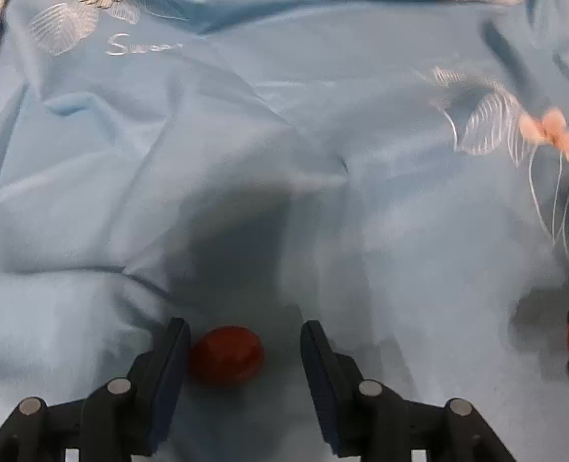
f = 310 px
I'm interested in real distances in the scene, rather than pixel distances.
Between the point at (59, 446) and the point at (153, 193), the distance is 122mm.
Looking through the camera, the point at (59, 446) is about 50mm away.
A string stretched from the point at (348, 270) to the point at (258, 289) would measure 44mm.
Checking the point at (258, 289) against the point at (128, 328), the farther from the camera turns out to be the point at (258, 289).
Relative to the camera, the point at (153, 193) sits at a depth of 145mm.
